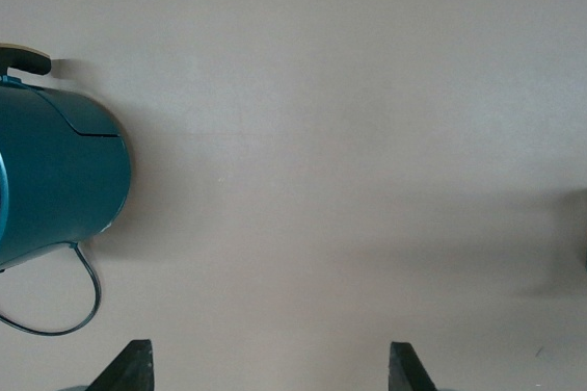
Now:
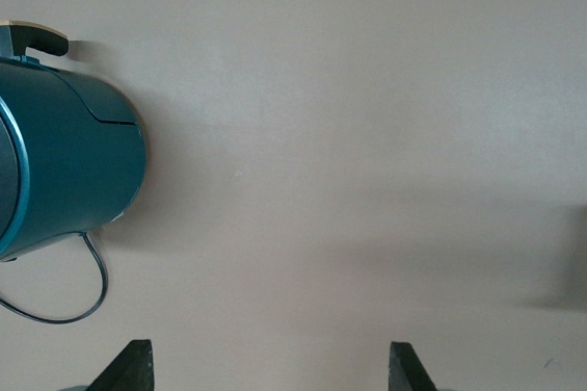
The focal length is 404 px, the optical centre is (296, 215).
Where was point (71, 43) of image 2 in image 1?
[53, 61]
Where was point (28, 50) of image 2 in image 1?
[10, 70]
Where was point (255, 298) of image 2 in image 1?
[244, 301]
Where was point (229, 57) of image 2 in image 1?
[206, 67]
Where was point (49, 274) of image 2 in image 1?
[43, 286]
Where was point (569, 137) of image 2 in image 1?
[544, 126]
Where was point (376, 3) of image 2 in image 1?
[346, 6]
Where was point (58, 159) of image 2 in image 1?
[39, 172]
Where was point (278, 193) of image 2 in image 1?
[262, 197]
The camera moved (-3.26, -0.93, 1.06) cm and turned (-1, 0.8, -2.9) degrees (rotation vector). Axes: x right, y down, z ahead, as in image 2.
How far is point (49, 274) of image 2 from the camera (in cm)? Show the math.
In image 1: (43, 286)
Lens distortion: small
Corrected for the turn = (43, 286) rotated by (1, -0.8, 2.9) degrees = (33, 266)
Disparity in x = 33 - 49 = -16 px
Pixels from centre = 33 - 296 = -263 px
Depth = (focal length · move right - pixels from centre · move ahead) / disparity = (404 · (-3.26) - (-263) · 1.06) / (-16) = (-1317.04 - (-278.78)) / (-16) = -1038.26 / (-16) = 64.9 cm
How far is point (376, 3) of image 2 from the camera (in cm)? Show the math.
In image 1: (346, 6)
Lens distortion: small
Corrected for the turn = (346, 6) rotated by (1, -0.8, 2.9) degrees = (351, 0)
Disparity in x = 351 - 376 = -25 px
Pixels from centre = 351 - 296 = 55 px
Depth = (focal length · move right - pixels from centre · move ahead) / disparity = (404 · (-3.26) - 55 · 1.06) / (-25) = (-1317.04 - 58.3) / (-25) = -1375.34 / (-25) = 55.0 cm
